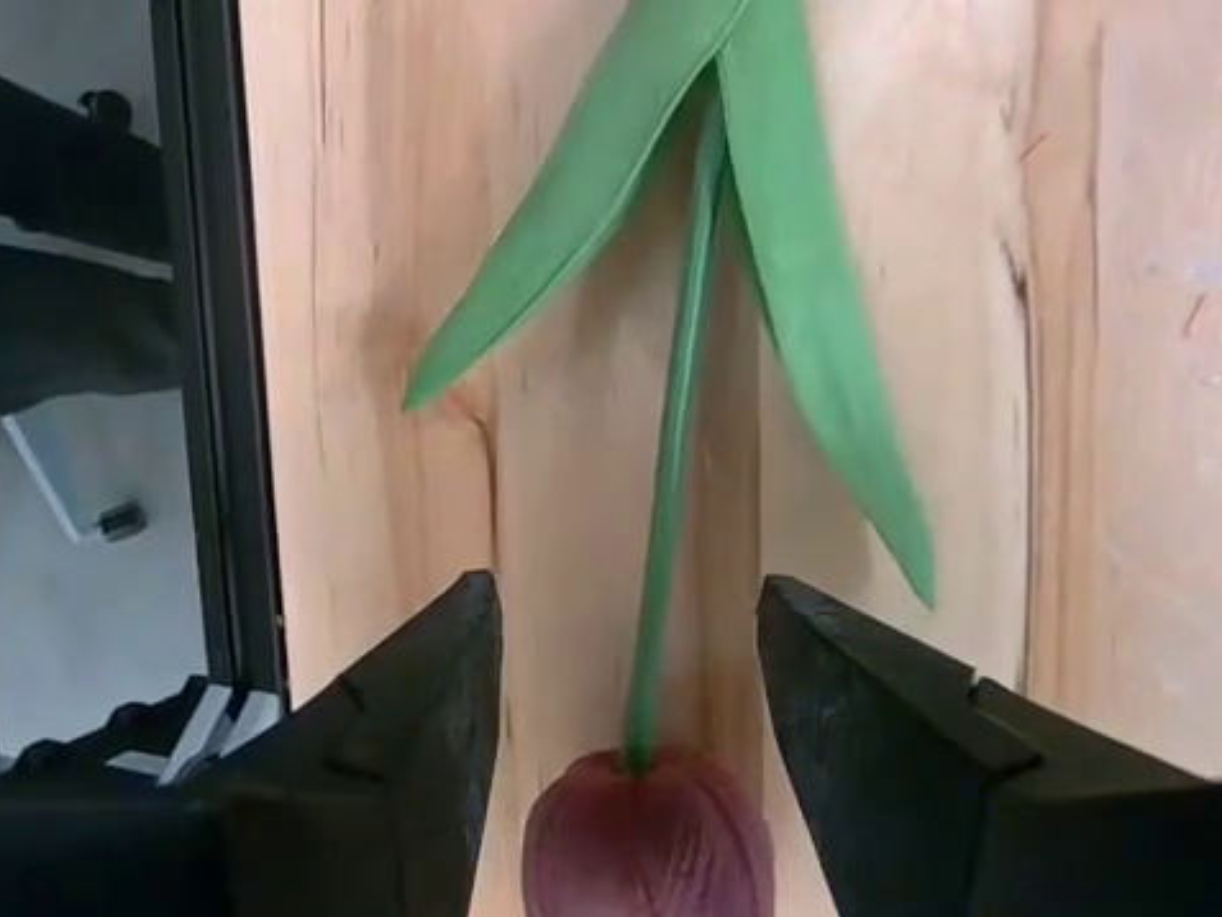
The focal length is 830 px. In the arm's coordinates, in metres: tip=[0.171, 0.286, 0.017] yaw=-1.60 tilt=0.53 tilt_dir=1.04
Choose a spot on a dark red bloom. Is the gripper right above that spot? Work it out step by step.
Dark red bloom: at (644, 826)
Going straight down, the gripper lands at: (699, 566)
Offset right in the image ≈ 0.000 m
Offset up in the image ≈ -0.033 m
Image right, in the arm's axes = (cos(yaw), sin(yaw)) = (cos(-1.60), sin(-1.60)) = (-0.029, -1.000)
Image up, in the arm's axes = (-sin(yaw), cos(yaw)) = (1.000, -0.029)
Move = offset right × image right + offset up × image up = 0.000 × (-0.029, -1.000) + (-0.033) × (1.000, -0.029) = (-0.033, 0.001) m
Target = tip + move = (0.171, 0.286) + (-0.033, 0.001) = (0.138, 0.287) m
Distance to move = √((-0.033)² + 0.001²) = 0.033 m
Lined up (within 0.02 m)? 0.033 ≥ 0.02, so no
